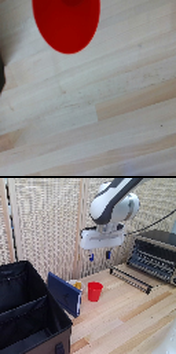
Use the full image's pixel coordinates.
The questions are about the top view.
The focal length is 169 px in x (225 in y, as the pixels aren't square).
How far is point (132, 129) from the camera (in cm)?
37.2
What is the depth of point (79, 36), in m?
0.216
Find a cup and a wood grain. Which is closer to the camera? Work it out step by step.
Cup: pixel (66, 24), depth ≈ 22.4 cm
Wood grain: pixel (96, 117), depth ≈ 35.7 cm
Depths: 22.4 < 35.7
Answer: cup
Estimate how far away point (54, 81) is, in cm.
32.0
